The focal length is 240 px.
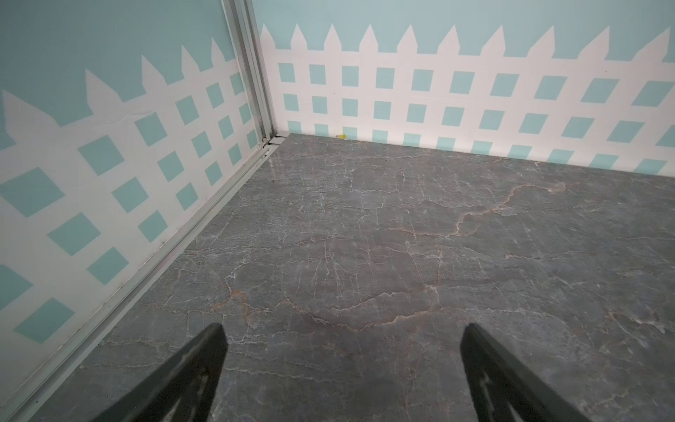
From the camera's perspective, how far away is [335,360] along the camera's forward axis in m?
0.179

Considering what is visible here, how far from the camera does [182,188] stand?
340 mm

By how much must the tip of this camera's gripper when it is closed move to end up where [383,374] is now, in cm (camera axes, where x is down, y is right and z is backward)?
(6.5, 3.2, -7.8)

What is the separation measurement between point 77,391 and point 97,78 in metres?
0.254

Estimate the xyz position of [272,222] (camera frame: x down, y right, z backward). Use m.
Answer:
(0.020, -0.081, -0.287)

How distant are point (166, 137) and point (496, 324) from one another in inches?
16.20

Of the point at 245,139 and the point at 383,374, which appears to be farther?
the point at 245,139

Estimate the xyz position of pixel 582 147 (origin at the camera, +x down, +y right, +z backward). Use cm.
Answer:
(-8.3, 38.1, -36.9)

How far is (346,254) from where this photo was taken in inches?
9.86

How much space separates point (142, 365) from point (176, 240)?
0.160 meters

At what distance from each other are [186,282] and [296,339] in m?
0.126

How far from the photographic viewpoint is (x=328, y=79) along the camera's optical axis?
1.359ft

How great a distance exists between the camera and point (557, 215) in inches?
11.14

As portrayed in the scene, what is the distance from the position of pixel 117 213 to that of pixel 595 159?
0.670 metres

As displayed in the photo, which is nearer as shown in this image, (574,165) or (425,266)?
(425,266)

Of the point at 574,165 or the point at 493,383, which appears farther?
the point at 574,165

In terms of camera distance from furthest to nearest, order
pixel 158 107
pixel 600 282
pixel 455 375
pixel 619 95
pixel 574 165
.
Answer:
pixel 574 165, pixel 619 95, pixel 158 107, pixel 600 282, pixel 455 375

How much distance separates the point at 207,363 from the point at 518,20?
0.451 metres

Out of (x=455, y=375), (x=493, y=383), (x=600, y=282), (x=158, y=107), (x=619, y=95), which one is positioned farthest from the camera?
(x=619, y=95)

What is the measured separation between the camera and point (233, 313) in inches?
8.17

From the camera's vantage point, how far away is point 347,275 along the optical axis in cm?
23.2

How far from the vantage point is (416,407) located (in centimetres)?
15.8

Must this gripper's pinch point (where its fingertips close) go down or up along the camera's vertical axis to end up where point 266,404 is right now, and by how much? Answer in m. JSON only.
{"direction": "down", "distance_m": 0.077}

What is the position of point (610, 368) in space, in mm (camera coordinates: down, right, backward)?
(111, 197, -171)

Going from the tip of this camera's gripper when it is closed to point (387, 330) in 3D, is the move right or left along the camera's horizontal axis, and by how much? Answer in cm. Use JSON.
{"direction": "right", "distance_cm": 4.0}

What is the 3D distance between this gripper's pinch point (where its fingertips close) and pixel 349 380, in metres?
0.102

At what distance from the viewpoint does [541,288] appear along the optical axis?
217 mm
